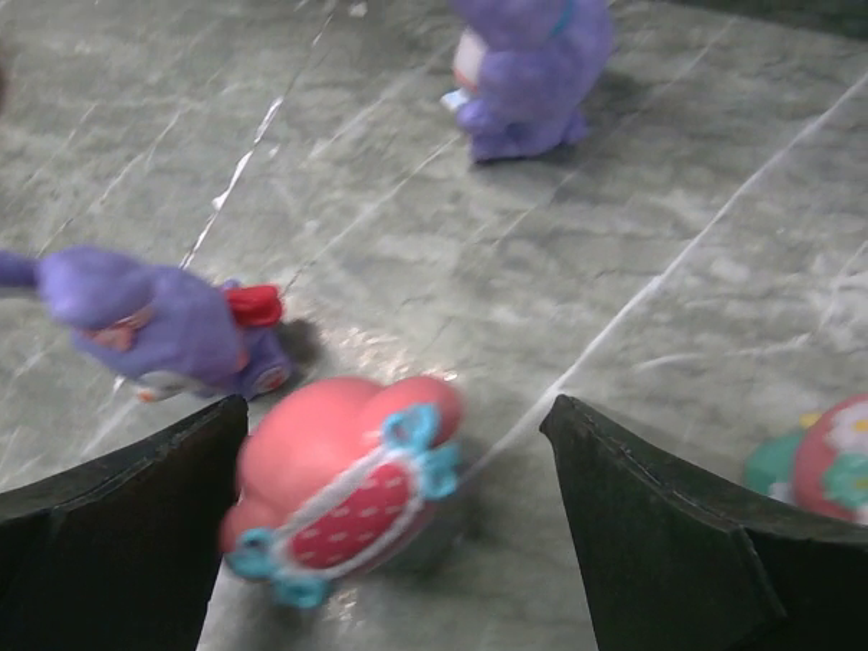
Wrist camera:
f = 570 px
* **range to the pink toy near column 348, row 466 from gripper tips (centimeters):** 5
